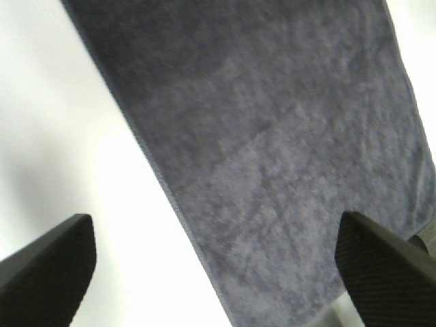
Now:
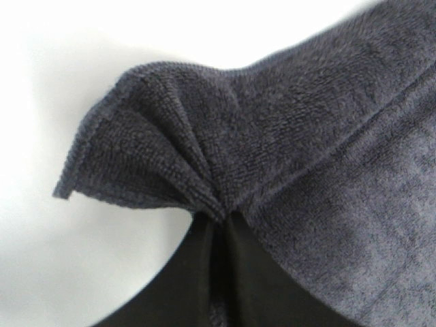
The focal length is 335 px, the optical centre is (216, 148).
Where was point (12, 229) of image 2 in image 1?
out of view
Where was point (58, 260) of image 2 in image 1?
out of view
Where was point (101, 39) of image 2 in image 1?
out of view
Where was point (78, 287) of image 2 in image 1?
out of view
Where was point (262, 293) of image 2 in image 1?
on the gripper
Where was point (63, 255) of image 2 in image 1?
out of view
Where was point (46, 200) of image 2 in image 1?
out of view
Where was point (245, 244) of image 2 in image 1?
on the gripper
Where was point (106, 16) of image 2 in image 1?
out of view
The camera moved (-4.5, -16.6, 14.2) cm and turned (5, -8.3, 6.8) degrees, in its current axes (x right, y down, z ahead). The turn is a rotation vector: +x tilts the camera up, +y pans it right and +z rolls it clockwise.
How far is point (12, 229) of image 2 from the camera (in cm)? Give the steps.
Match in image 1: out of view, so can't triangulate
Estimated depth ≈ 13.6 cm
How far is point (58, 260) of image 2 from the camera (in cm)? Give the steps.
Match in image 1: out of view, so can't triangulate
Estimated depth ≈ 13.9 cm
